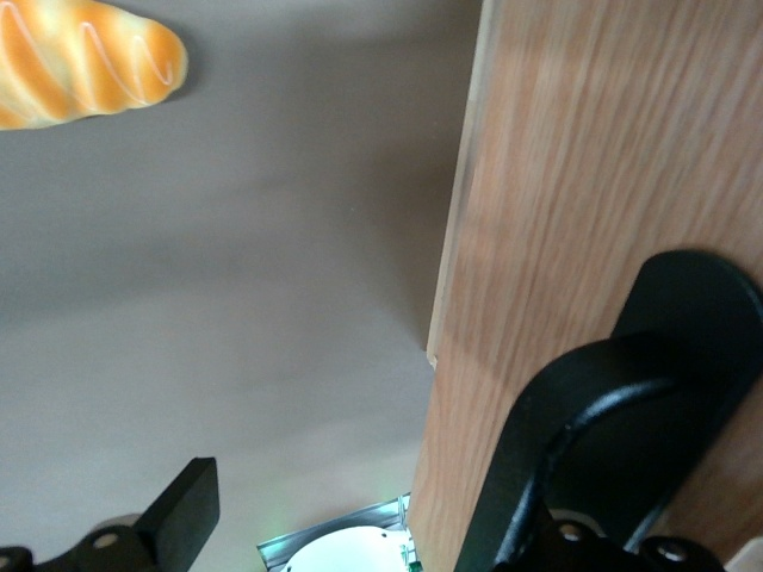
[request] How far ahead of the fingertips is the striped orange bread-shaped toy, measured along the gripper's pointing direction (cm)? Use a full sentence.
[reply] Only counting the approach direction, the striped orange bread-shaped toy is forward of the fingertip plane by 8.4 cm.
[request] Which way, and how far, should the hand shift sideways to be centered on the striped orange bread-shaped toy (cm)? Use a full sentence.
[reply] Compared with the fingertips, the striped orange bread-shaped toy sits off to the side by 13.4 cm left.
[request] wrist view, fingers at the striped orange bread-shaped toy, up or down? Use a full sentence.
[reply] In the gripper's camera frame, the direction toward the striped orange bread-shaped toy is up.
